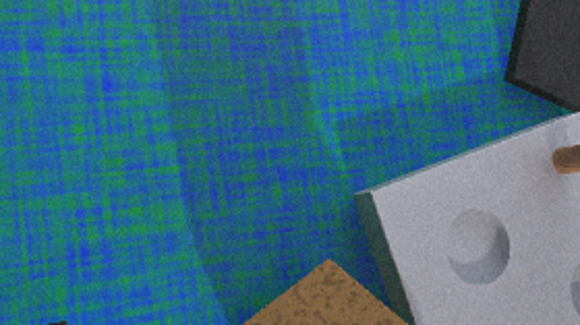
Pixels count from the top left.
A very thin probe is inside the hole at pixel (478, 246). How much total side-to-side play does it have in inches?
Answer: 1.7
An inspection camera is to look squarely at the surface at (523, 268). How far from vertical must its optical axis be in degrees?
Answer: 0
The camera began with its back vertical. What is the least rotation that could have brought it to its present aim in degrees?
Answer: 68
